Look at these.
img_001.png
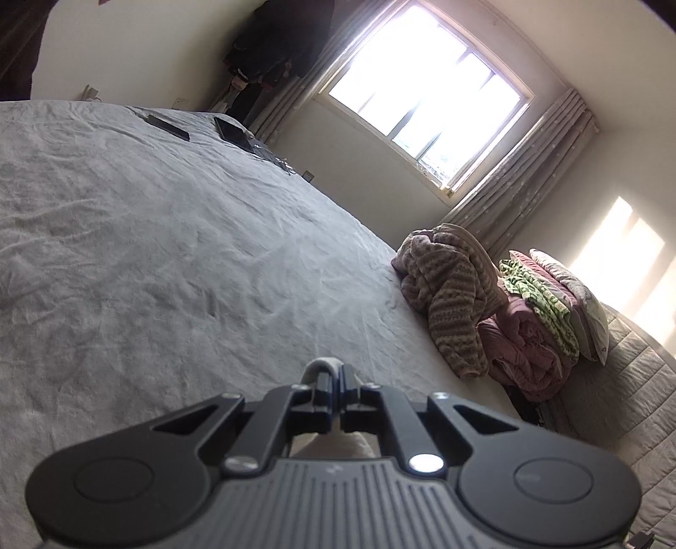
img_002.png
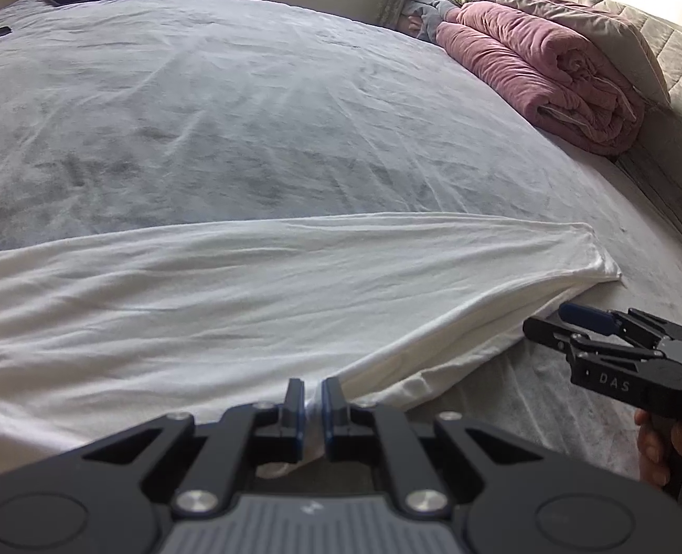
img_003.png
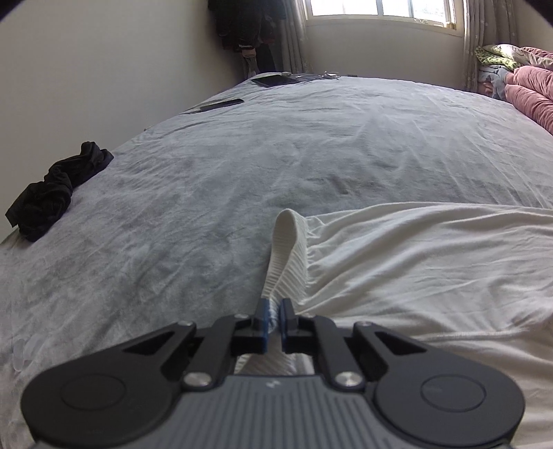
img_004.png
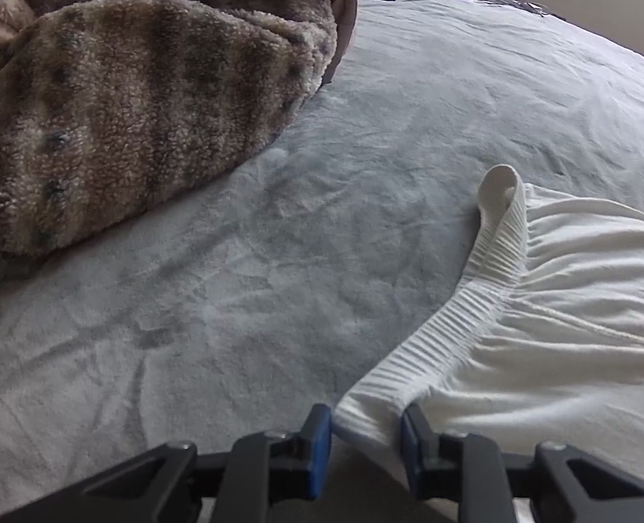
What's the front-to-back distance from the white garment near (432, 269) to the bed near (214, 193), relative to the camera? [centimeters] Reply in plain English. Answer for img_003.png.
From the viewpoint, the bed near (214, 193) is farther than the white garment near (432, 269) by approximately 15 cm.
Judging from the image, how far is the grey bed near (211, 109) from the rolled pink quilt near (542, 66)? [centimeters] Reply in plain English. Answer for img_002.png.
Taking depth into account, the grey bed near (211, 109) and the rolled pink quilt near (542, 66) are 90 cm apart.
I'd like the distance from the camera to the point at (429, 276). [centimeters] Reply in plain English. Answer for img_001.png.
Seen from the camera, the point at (429, 276) lies at a depth of 97 cm.
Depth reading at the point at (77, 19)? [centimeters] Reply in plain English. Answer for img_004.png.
The point at (77, 19) has a depth from the camera of 21 cm.
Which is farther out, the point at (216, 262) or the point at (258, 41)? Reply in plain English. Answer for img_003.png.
Out of the point at (216, 262) and the point at (258, 41), the one further from the camera is the point at (258, 41).
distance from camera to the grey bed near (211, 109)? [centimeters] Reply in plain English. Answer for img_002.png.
The picture puts the grey bed near (211, 109) at a depth of 37 cm.
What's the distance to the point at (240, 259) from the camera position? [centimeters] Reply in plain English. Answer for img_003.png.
The distance from the camera to the point at (240, 259) comes out to 23 cm.
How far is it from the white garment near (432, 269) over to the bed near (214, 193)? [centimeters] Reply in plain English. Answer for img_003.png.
The direct distance between the white garment near (432, 269) and the bed near (214, 193) works out to 27 cm.
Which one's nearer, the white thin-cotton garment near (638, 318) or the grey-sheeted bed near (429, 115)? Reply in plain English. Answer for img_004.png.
Weighing the white thin-cotton garment near (638, 318) against the grey-sheeted bed near (429, 115) for camera distance, the nearer is the white thin-cotton garment.
